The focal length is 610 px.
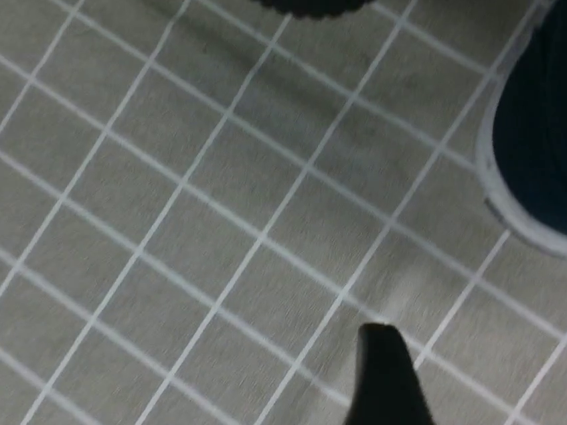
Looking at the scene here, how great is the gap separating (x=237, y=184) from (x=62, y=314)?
4.42 inches

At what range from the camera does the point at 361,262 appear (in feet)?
0.953

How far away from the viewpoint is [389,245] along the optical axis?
0.948ft

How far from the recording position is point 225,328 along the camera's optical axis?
298 mm

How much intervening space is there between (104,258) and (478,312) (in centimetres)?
18.4

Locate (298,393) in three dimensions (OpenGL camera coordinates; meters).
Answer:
(0.007, -0.087, -0.290)

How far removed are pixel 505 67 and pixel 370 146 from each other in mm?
70

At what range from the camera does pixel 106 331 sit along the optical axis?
12.01 inches

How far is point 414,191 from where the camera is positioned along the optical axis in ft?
0.948

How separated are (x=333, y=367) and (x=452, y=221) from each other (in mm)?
89

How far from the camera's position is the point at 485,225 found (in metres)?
0.282

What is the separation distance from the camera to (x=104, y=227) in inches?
12.12

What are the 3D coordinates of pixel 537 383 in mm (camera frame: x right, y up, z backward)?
(114, -77, -275)

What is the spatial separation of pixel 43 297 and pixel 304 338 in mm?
136

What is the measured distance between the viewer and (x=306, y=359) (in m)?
0.291

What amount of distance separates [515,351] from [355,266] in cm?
8.1

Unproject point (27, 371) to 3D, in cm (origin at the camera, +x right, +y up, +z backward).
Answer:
(-13.2, -8.2, -30.7)

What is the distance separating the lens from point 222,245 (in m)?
0.301
